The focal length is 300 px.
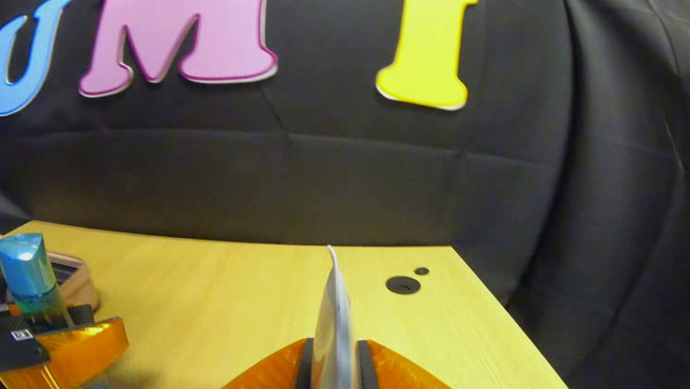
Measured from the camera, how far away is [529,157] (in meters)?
0.52

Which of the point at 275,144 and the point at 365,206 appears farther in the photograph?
the point at 365,206

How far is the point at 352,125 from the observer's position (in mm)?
454

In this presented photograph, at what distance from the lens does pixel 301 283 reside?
0.43 m

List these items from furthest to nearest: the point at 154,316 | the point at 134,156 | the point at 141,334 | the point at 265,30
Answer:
the point at 134,156, the point at 265,30, the point at 154,316, the point at 141,334

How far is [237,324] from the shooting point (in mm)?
324

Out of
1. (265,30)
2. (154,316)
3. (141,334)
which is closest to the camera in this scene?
(141,334)

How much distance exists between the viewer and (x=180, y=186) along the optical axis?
0.47m

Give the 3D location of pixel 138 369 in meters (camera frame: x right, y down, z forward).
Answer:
(-0.228, 0.214, 0.210)

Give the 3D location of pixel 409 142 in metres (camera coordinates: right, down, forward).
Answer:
(0.107, -0.099, 0.477)

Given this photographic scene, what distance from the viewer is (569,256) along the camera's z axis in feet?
1.64

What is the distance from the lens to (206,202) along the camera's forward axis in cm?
49.2

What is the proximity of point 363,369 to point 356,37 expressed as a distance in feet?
1.50

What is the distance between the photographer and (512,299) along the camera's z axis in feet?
2.08

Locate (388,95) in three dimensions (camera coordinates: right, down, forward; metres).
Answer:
(0.069, -0.175, 0.437)

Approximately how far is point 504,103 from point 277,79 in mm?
398

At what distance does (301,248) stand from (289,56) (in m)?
0.38

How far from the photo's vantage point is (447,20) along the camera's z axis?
39.6 centimetres

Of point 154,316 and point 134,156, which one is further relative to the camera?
point 134,156

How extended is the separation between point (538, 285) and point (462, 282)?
297mm

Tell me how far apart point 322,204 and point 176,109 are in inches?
12.23

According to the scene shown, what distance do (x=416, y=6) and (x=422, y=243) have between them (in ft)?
1.65

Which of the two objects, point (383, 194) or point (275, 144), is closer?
point (275, 144)
